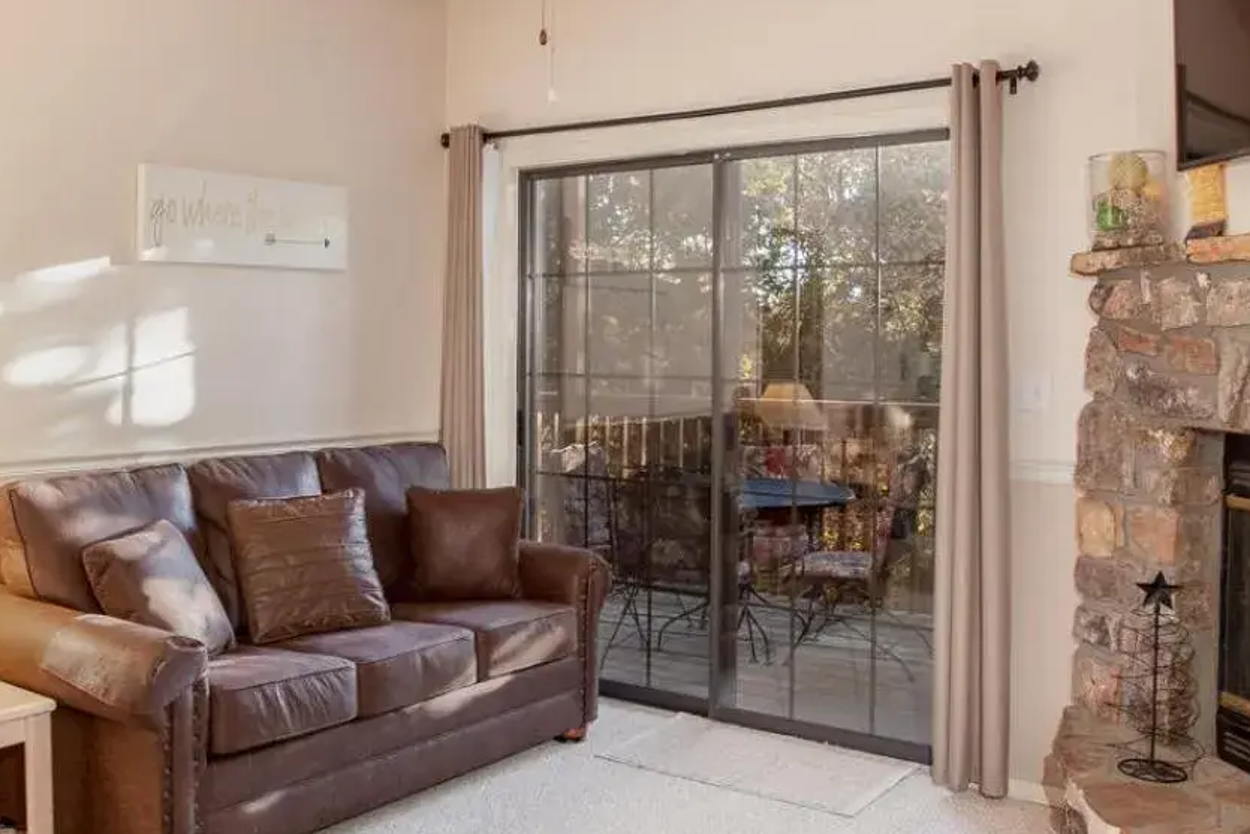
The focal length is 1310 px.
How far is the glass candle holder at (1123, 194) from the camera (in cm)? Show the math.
Opposite edges: (1128, 150), (1128, 247)
Real size ~ 26.6 cm
Size in pixels = 247 - 150 = 97 px
Distance = focal length * real size / size in pixels = 1310 * 26.6 / 97 = 359.2 cm
